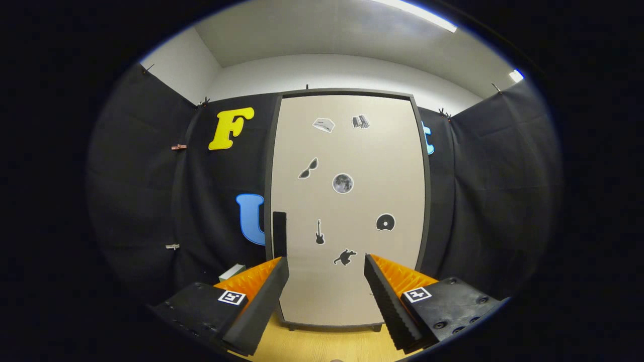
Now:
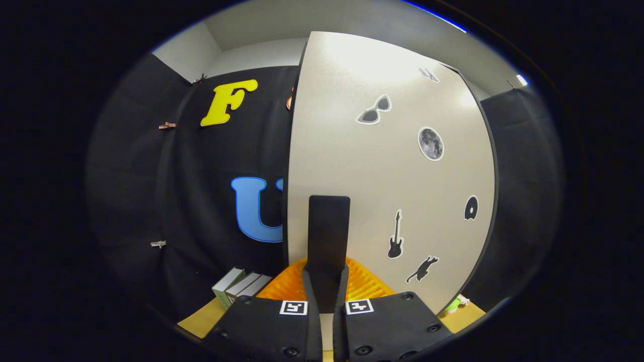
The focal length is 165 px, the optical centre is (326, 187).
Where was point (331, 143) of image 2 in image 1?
[284, 184]
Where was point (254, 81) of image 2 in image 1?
[251, 109]
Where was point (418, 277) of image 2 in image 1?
[343, 262]
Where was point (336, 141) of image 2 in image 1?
[286, 183]
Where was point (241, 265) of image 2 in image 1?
[243, 262]
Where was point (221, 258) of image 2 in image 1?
[226, 259]
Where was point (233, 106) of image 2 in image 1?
[235, 133]
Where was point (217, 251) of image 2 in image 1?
[223, 253]
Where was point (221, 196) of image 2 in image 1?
[227, 208]
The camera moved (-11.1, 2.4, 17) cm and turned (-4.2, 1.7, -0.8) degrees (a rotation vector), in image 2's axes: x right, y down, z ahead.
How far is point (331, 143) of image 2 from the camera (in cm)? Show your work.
Match in image 1: (284, 184)
Lens distortion: too large to triangulate
Estimated depth ≈ 18.8 cm
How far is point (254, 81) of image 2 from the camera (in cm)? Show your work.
Match in image 1: (251, 109)
Lens distortion: too large to triangulate
Estimated depth ≈ 69.1 cm
